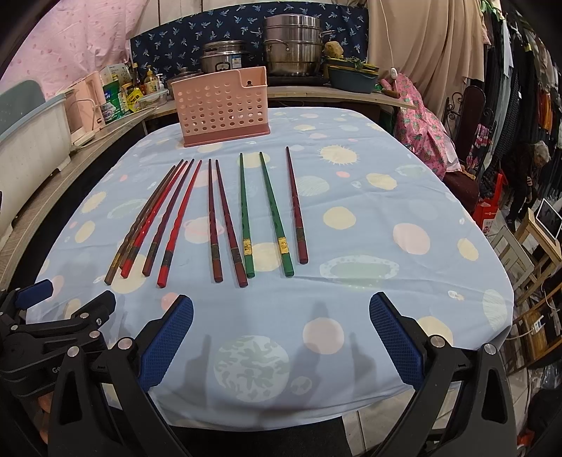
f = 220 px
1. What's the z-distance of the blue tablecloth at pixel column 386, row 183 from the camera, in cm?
about 27.4 cm
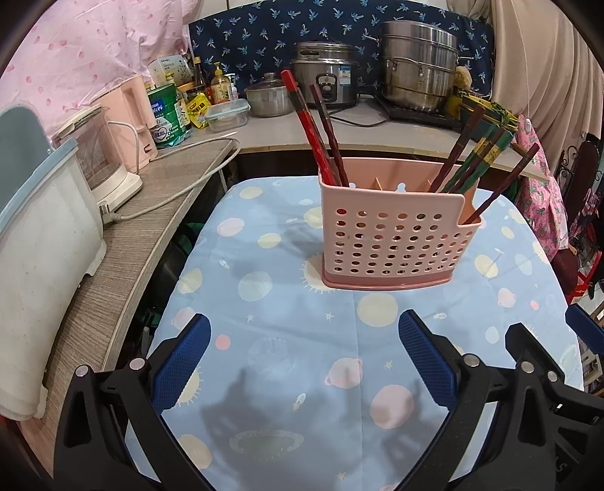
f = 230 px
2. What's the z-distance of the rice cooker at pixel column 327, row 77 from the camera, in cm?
about 62.5 cm
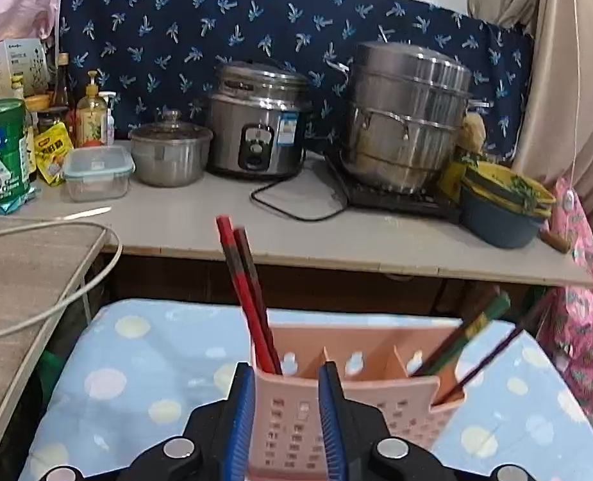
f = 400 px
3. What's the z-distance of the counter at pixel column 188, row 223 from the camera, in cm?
about 67.6 cm
